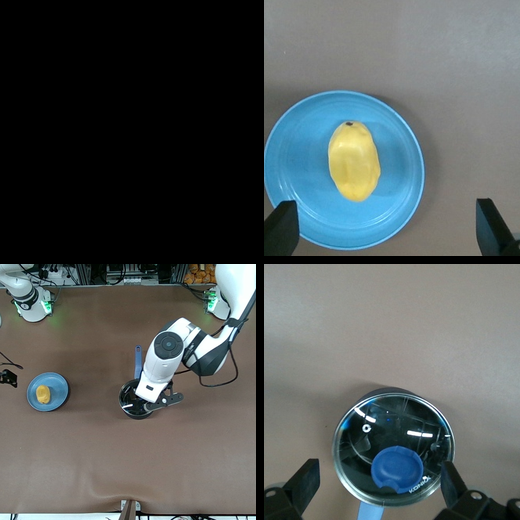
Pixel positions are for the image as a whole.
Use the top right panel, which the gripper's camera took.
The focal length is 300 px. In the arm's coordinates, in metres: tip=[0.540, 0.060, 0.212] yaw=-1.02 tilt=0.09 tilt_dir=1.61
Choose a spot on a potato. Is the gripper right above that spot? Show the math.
Potato: at (353, 162)
Going straight down, the gripper lands at: (409, 136)
Gap right in the image ≈ -0.057 m
Gap up in the image ≈ -0.019 m
Image right, in the arm's axes = (cos(yaw), sin(yaw)) = (cos(-1.02), sin(-1.02)) = (0.523, -0.852)
Image up, in the arm's axes = (-sin(yaw), cos(yaw)) = (0.852, 0.523)
Move = gap right × image right + gap up × image up = -0.057 × (0.523, -0.852) + (-0.019) × (0.852, 0.523) = (-0.046, 0.039) m
Goal = tip + move = (0.540, 0.060) + (-0.046, 0.039) = (0.494, 0.099) m
Length of the move = √((-0.046)² + 0.039²) = 0.060 m
Lined up (within 0.02 m)? 0.060 ≥ 0.02, so no
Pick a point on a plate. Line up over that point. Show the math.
Plate: at (297, 150)
Going straight down, the gripper lands at: (409, 136)
Gap right in the image ≈ -0.145 m
Gap up in the image ≈ -0.021 m
Image right, in the arm's axes = (cos(yaw), sin(yaw)) = (cos(-1.02), sin(-1.02)) = (0.523, -0.852)
Image up, in the arm's axes = (-sin(yaw), cos(yaw)) = (0.852, 0.523)
Move = gap right × image right + gap up × image up = -0.145 × (0.523, -0.852) + (-0.021) × (0.852, 0.523) = (-0.094, 0.113) m
Goal = tip + move = (0.540, 0.060) + (-0.094, 0.113) = (0.446, 0.173) m
Length of the move = √((-0.094)² + 0.113²) = 0.147 m
Lined up already (within 0.02 m)? 0.147 ≥ 0.02, so no
